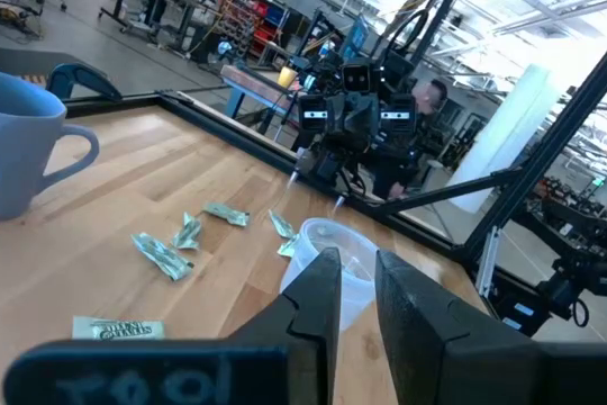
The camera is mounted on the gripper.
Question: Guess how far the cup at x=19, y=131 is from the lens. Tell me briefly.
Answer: 26.2 cm or so.

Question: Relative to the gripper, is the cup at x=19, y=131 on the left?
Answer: yes

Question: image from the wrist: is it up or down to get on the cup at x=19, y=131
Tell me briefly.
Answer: I'd say up.

